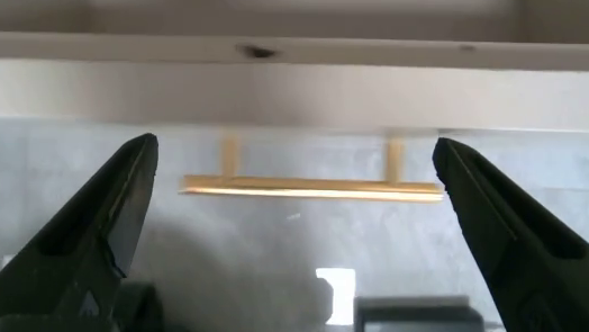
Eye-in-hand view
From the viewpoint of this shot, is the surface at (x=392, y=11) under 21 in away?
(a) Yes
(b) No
a
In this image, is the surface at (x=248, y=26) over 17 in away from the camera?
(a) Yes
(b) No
b
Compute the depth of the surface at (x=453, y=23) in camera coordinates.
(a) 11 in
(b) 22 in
a
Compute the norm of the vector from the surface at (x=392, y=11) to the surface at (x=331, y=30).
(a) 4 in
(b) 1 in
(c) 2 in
c
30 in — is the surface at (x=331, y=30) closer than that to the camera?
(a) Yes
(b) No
a
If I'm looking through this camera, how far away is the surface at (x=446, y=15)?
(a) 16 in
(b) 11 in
b
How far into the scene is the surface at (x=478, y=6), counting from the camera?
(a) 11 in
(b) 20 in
a
